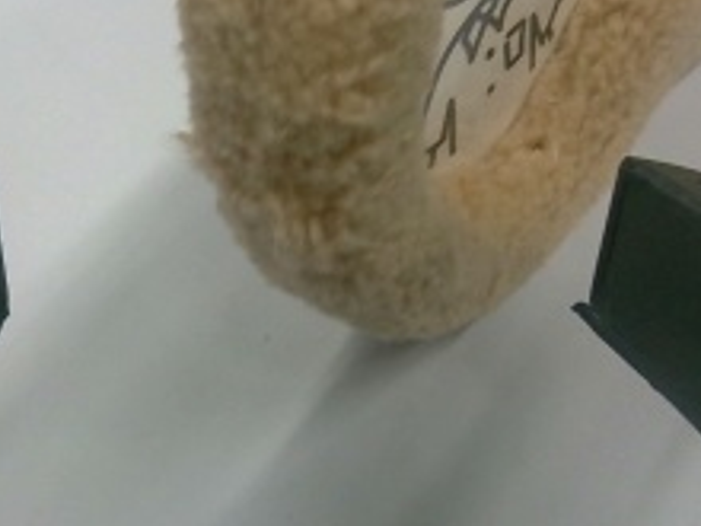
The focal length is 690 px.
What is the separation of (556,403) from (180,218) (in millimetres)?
98

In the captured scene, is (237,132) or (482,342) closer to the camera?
(237,132)

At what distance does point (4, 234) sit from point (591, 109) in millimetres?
147

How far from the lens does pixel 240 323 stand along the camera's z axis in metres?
0.160

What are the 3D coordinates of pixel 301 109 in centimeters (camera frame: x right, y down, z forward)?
(-0.6, -1.8, 7.9)

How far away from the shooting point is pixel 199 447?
0.146m

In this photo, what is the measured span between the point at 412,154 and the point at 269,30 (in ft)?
0.084

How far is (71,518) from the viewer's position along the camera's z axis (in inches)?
5.43

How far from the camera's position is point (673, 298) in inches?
3.52

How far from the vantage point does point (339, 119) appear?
0.080 metres

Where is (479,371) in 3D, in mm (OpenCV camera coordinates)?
(27, 23, 154)

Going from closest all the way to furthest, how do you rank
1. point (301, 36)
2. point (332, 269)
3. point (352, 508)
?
point (301, 36) → point (332, 269) → point (352, 508)

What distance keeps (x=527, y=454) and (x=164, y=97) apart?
13.5cm

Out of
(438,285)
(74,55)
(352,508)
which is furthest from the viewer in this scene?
(74,55)

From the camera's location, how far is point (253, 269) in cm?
16.7

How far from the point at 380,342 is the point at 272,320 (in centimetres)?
2.5

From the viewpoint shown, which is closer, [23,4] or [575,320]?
[575,320]

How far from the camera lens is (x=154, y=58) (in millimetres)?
206

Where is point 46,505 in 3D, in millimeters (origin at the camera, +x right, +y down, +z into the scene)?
(-63, 51, 139)

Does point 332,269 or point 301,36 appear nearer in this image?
point 301,36

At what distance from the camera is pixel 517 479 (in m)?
0.142

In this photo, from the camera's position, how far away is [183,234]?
6.81 inches

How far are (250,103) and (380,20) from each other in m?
0.018
